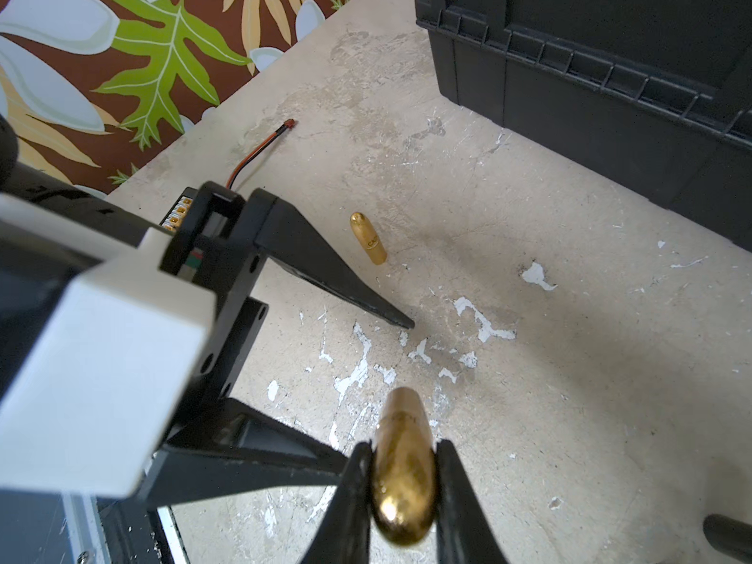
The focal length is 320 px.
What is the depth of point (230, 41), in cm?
55.2
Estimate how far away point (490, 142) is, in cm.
38.3
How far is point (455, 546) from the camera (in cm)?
6.2
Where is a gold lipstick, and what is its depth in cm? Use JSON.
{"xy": [404, 466], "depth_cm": 7.6}
